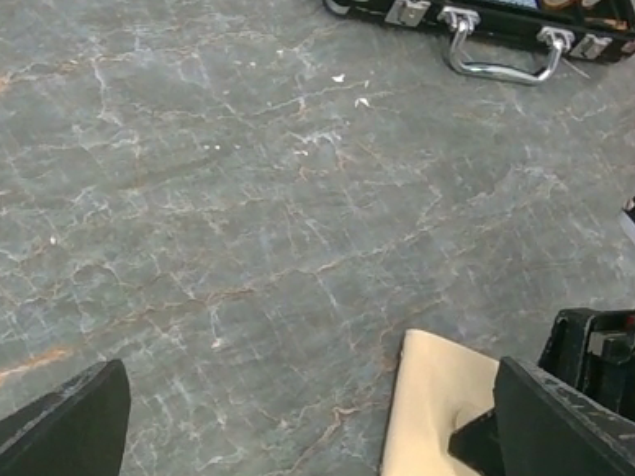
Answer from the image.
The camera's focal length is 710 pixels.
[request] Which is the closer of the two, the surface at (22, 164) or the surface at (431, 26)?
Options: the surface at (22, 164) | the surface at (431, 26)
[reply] the surface at (22, 164)
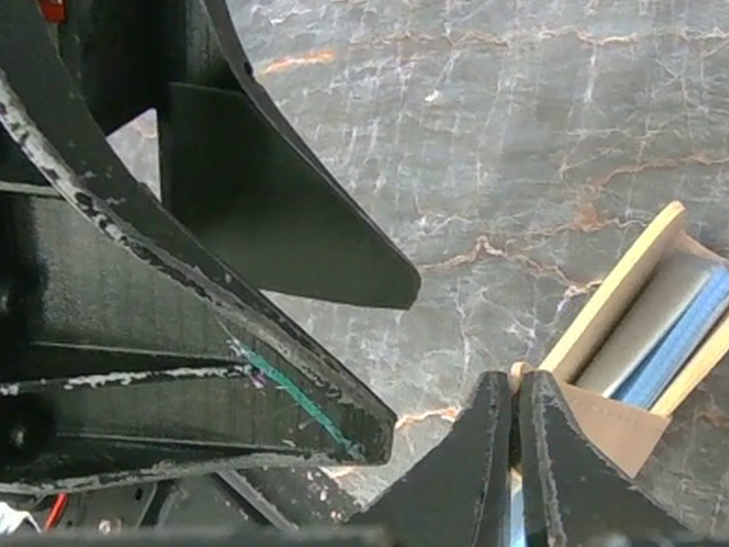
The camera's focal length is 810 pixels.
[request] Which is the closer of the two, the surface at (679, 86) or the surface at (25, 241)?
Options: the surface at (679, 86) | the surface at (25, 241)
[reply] the surface at (25, 241)
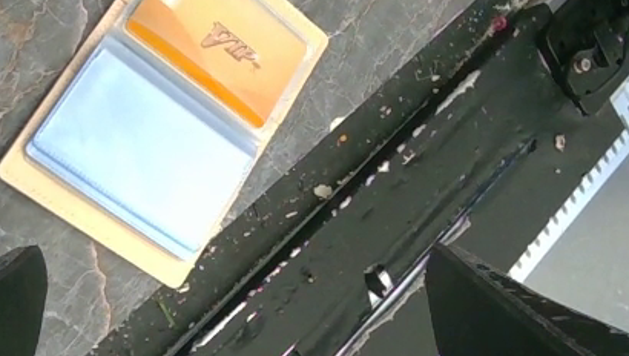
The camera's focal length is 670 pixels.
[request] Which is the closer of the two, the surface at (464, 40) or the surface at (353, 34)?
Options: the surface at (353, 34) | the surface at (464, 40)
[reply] the surface at (353, 34)
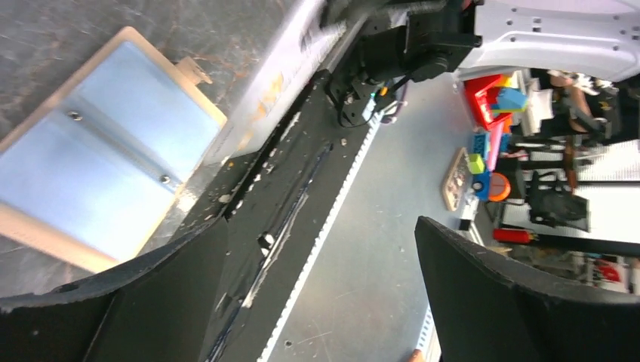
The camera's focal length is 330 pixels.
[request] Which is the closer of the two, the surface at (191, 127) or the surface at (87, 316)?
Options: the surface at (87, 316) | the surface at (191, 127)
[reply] the surface at (87, 316)
